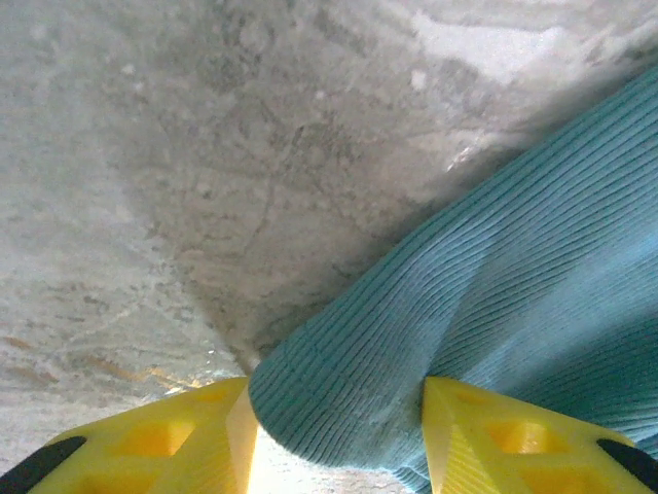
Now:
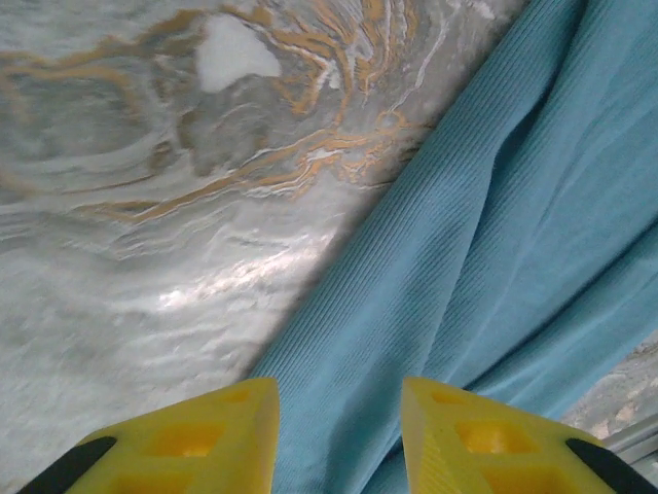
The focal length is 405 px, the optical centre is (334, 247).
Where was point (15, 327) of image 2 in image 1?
[226, 39]
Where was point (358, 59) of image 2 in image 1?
out of view
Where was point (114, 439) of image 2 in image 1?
on the gripper
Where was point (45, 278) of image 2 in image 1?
out of view
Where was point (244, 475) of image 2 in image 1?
on the gripper
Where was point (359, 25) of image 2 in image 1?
out of view
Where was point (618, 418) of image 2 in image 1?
out of view
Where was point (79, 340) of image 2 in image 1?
[333, 107]
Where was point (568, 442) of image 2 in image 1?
on the gripper
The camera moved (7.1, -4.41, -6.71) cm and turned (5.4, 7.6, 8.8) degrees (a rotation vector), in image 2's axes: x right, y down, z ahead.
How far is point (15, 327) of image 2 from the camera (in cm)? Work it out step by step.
Match in image 1: (226, 39)
Lens distortion: small
Without the rotation = (226, 39) rotated by (-5.4, -7.6, -8.8) degrees = (143, 99)
Shift in y = 99 - 327 = -228 px
Pixels from centre = 99 - 247 = -148 px
Depth = (focal length · move down - pixels from centre · move ahead) / shift = (405 · (-4.41) - (-148) · (-6.71)) / (-228) = (-1786.05 - 993.08) / (-228) = -2779.13 / (-228) = 12.2 cm
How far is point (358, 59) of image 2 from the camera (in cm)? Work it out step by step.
Match in image 1: out of view, so can't triangulate
Depth by eye ≈ 11.7 cm
